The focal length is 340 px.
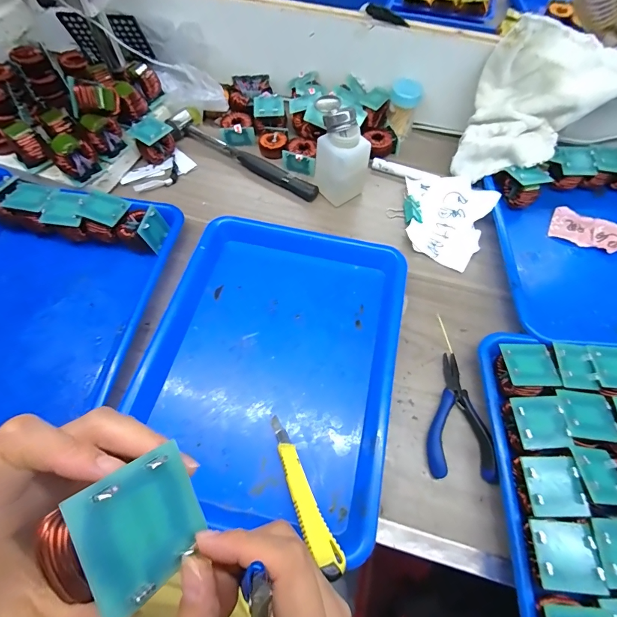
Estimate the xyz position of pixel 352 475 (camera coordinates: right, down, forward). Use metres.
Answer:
(0.042, 0.158, 0.315)

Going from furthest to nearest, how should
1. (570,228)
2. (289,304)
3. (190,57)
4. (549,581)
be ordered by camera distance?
(190,57)
(570,228)
(289,304)
(549,581)

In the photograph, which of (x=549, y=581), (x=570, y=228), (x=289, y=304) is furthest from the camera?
(x=570, y=228)

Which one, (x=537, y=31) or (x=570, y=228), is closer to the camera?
(x=537, y=31)

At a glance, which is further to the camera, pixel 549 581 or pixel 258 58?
pixel 258 58

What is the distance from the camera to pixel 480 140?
0.48m

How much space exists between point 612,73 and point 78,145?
0.68 metres

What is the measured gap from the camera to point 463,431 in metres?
0.34

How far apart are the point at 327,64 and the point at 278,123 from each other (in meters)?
0.12

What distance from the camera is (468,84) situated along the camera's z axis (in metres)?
0.52

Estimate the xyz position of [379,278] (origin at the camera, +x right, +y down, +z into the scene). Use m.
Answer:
(0.086, -0.035, 0.414)

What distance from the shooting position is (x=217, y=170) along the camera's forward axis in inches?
20.87

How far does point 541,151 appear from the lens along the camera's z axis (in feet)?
1.53

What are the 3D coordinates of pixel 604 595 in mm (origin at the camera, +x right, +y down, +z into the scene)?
(216, 211, 238)

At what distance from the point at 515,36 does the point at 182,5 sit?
0.46m

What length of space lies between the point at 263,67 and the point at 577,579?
2.384ft

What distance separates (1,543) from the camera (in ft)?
0.41

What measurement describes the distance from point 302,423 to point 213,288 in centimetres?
19.6

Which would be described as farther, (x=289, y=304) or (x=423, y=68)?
(x=423, y=68)

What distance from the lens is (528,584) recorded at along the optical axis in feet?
0.83

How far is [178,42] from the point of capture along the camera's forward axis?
545mm

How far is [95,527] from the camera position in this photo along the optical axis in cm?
11.7

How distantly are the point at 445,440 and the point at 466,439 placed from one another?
0.88 inches
